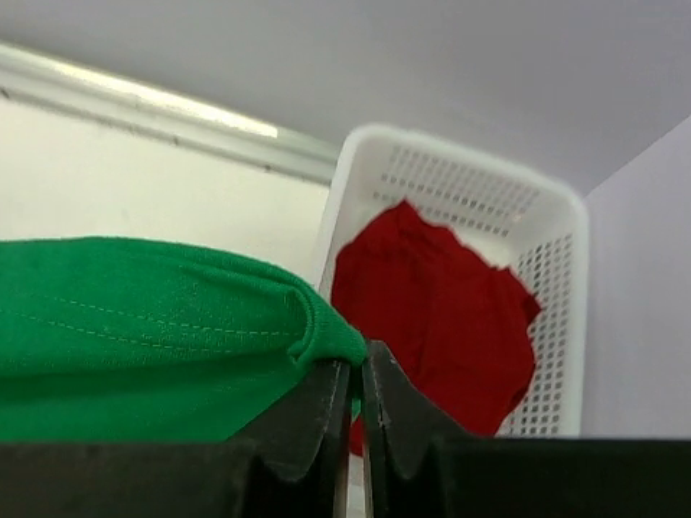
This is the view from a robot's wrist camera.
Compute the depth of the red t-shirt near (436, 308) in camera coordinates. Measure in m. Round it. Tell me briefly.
About 0.56 m from the camera.
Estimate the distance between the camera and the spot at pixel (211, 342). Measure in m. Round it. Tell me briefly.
Depth: 0.14 m.
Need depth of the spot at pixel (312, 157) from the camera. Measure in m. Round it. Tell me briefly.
Looks like 0.66 m.
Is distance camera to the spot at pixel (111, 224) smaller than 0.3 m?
No
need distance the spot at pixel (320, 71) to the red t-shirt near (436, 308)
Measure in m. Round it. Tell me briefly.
Around 0.26 m.
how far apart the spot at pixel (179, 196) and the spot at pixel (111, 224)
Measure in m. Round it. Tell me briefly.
Roughly 0.07 m.
